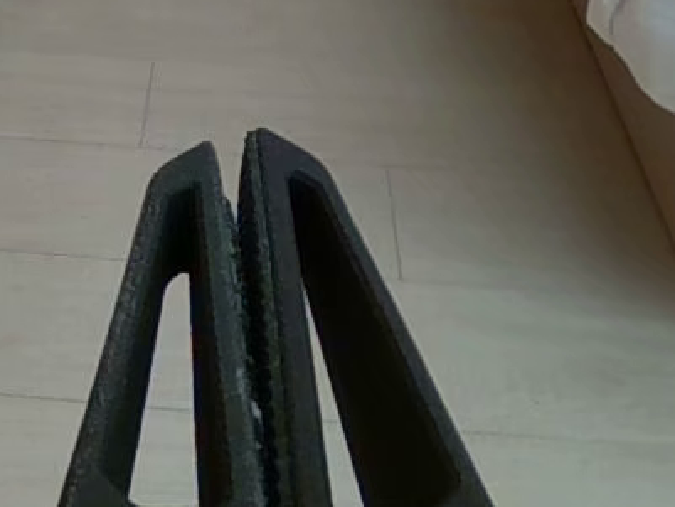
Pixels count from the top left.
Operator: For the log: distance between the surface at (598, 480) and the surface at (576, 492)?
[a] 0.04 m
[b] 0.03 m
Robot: b
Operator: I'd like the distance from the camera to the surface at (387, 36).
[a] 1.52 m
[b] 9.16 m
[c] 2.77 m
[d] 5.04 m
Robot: a
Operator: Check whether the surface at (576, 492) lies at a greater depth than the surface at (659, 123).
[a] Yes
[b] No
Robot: b
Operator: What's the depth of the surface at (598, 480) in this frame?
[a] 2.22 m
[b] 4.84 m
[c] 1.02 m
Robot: c
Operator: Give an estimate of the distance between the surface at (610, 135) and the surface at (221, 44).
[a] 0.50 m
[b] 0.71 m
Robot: a
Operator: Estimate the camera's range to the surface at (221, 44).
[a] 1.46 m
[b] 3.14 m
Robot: a
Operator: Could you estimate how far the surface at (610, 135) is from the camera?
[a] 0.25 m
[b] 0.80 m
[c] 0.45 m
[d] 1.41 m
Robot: d
